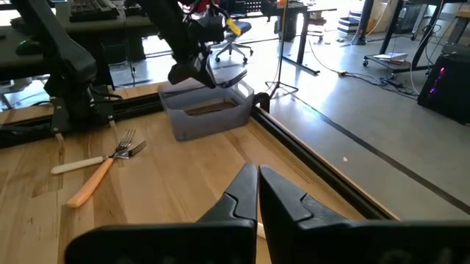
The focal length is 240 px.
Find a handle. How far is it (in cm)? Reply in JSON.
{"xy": [82, 195], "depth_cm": 37.8}
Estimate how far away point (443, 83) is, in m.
2.245
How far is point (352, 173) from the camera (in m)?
1.630
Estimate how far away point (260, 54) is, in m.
3.709
